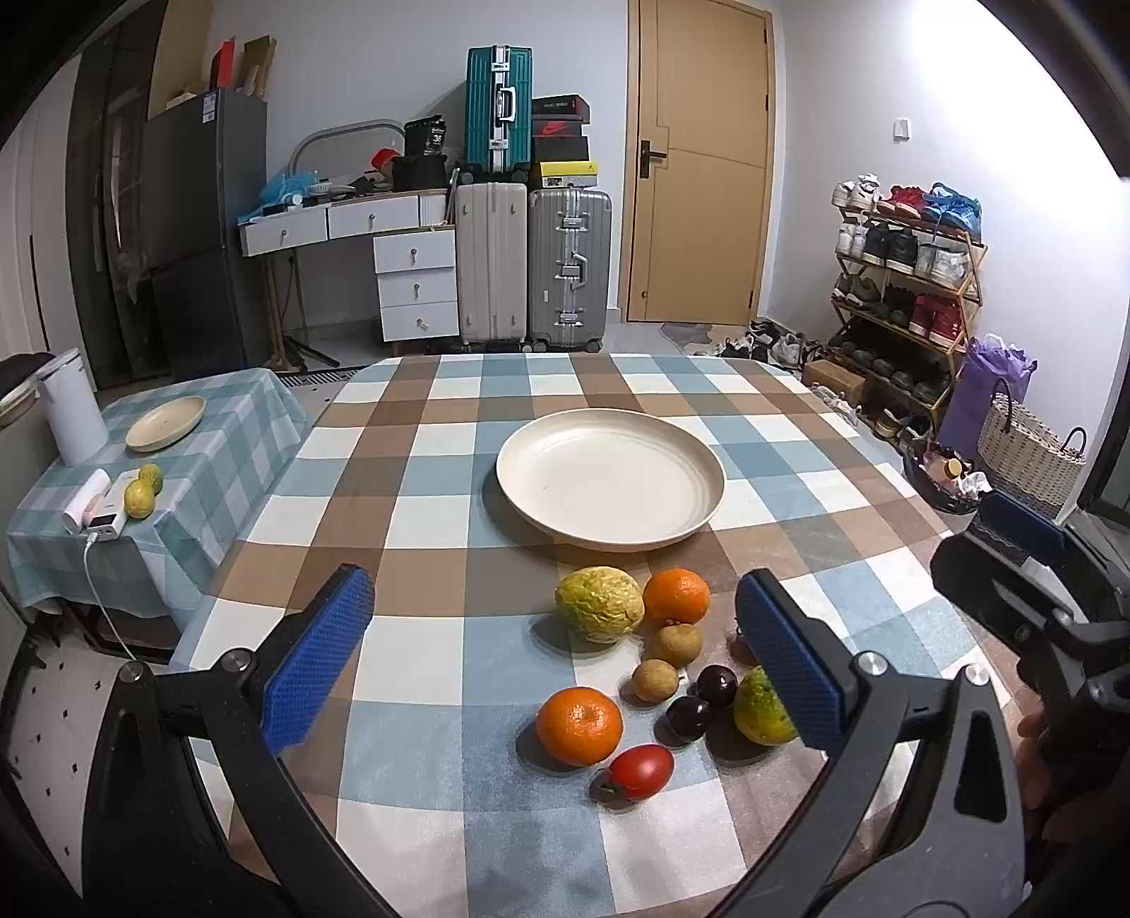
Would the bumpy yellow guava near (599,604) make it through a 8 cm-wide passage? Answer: yep
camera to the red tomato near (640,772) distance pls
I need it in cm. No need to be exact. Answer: about 16 cm
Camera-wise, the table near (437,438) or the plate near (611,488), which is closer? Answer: the plate
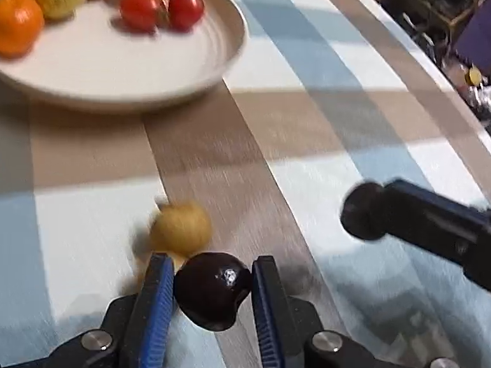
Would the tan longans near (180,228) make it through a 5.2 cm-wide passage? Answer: yep
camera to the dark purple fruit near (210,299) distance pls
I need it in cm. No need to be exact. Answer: about 12 cm
